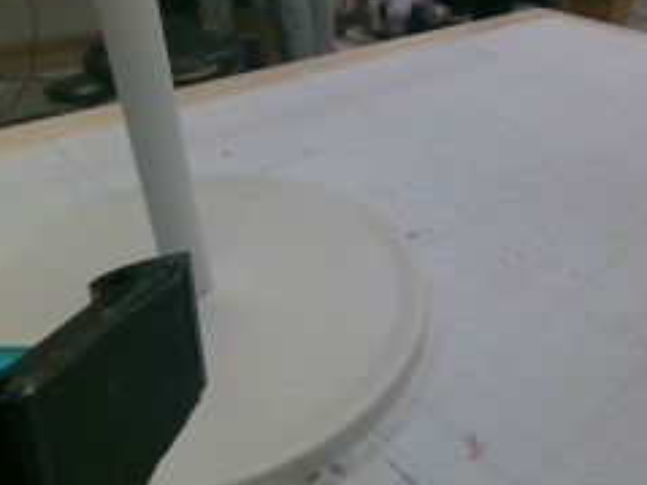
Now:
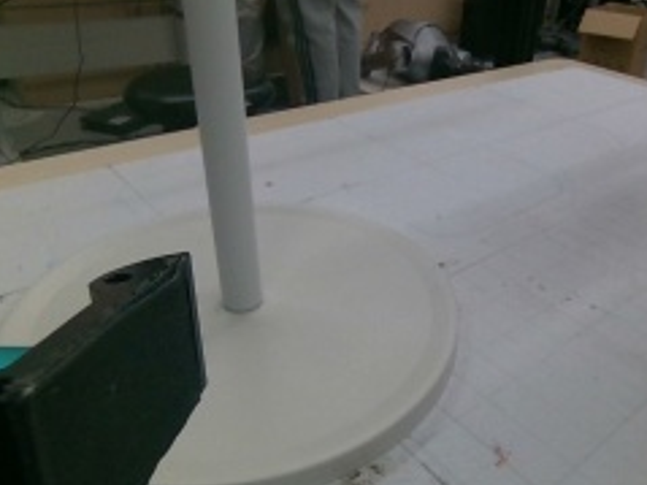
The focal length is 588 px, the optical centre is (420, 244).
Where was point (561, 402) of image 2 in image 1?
[541, 383]
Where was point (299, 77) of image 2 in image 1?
[270, 38]
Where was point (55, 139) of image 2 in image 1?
[19, 112]
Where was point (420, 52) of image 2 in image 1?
[397, 8]
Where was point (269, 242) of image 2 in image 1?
[222, 218]
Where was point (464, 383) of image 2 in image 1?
[435, 366]
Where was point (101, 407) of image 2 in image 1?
on the gripper
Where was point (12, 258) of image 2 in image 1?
out of view
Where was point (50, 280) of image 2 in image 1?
out of view
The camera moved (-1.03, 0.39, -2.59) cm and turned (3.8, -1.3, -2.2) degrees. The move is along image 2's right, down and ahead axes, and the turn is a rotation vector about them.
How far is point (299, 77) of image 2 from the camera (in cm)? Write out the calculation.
In image 1: (270, 38)
Lens distortion: small
Without the rotation = (270, 38) rotated by (-3.8, 1.3, 2.2) degrees = (294, 77)
Disparity in x = 294 - 299 = -5 px, too small to triangulate
Depth ≈ 186.9 cm
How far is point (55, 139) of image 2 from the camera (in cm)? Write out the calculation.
In image 1: (19, 112)
Lens distortion: small
Without the rotation = (19, 112) rotated by (-3.8, 1.3, 2.2) degrees = (48, 140)
Disparity in x = 48 - 55 = -7 px, too small to triangulate
Depth ≈ 188.3 cm
